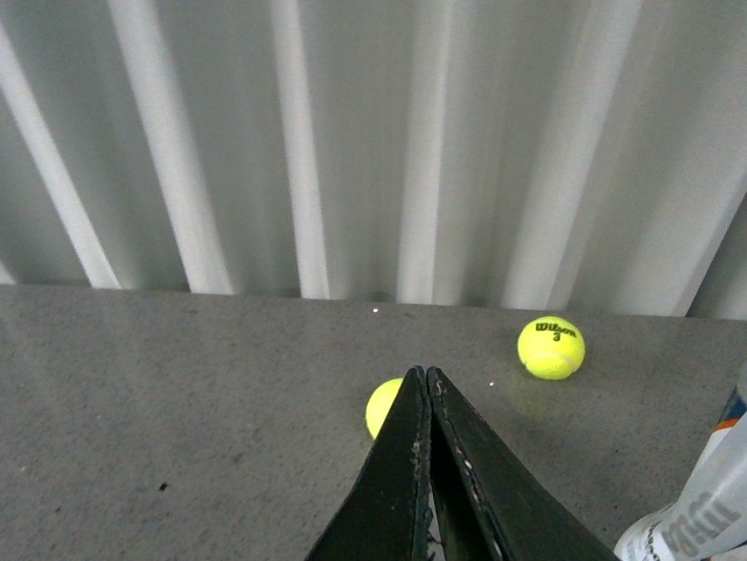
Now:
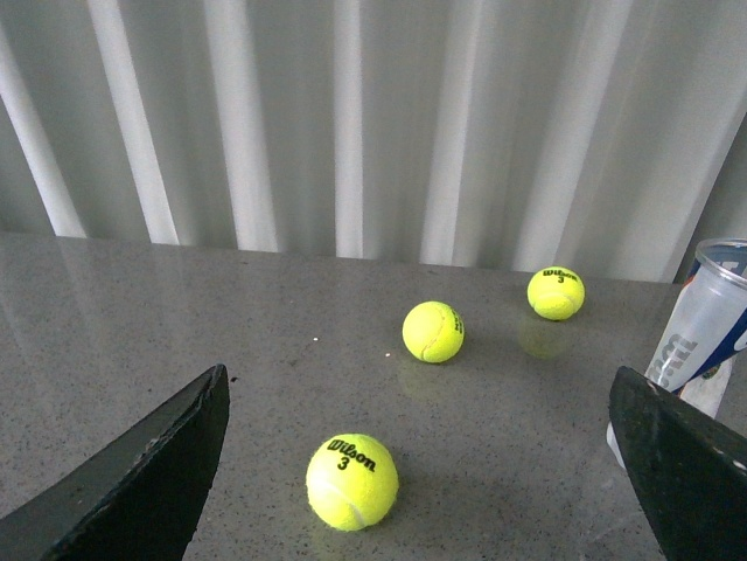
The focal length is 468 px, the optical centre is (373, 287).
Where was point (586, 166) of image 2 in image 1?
[585, 194]
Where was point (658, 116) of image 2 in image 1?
[672, 132]
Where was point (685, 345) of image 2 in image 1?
[723, 506]
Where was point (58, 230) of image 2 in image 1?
out of view
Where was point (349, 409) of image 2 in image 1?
[299, 528]
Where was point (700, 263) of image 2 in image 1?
[746, 399]
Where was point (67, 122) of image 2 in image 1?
out of view
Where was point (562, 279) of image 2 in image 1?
[557, 337]
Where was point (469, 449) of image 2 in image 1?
out of view
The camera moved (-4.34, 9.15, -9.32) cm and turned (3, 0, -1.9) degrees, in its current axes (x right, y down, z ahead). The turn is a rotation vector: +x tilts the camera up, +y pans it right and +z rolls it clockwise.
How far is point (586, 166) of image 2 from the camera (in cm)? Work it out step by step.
Match in image 1: (585, 194)
Lens distortion: small
With the camera's turn undone = (585, 194) rotated by (-3, 0, 1.9) degrees = (586, 226)
Disparity in y = 226 - 166 = 60 px
Pixels from centre = 226 - 287 = -61 px
Depth = (focal length × move down - pixels from centre × move ahead) / disparity = (468 × 9.15 - (-61) × (-9.32)) / 60 = (4282.2 - 568.52) / 60 = 3713.68 / 60 = 61.9 cm
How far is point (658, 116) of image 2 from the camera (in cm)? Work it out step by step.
Match in image 1: (672, 132)
Lens distortion: small
With the camera's turn undone = (672, 132) rotated by (-3, 0, 1.9) degrees = (672, 169)
Disparity in y = 169 - 116 = 53 px
Pixels from centre = 169 - 287 = -118 px
Depth = (focal length × move down - pixels from centre × move ahead) / disparity = (468 × 9.15 - (-118) × (-9.32)) / 53 = (4282.2 - 1099.76) / 53 = 3182.44 / 53 = 60.0 cm
